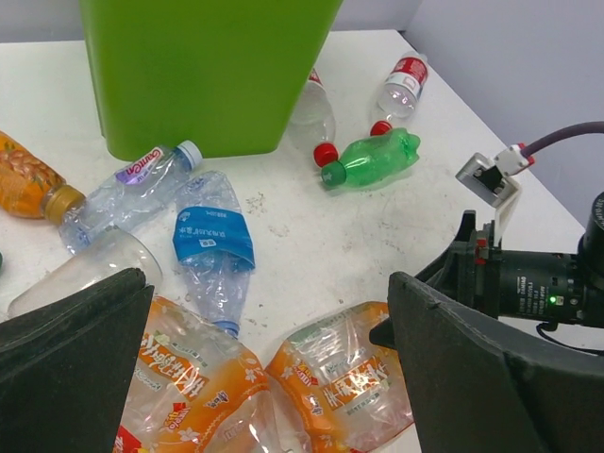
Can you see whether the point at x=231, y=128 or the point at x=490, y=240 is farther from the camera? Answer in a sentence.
It would be the point at x=231, y=128.
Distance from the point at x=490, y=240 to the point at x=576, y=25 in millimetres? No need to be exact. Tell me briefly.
~568 mm
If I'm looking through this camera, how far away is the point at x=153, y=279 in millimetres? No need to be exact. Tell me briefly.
Looks like 385 mm.
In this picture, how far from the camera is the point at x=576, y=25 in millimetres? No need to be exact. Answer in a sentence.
I'd estimate 679 mm.
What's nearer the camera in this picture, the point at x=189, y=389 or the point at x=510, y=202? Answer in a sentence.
The point at x=189, y=389 is the nearer one.
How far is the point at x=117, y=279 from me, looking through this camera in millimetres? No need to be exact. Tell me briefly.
122 mm or so.
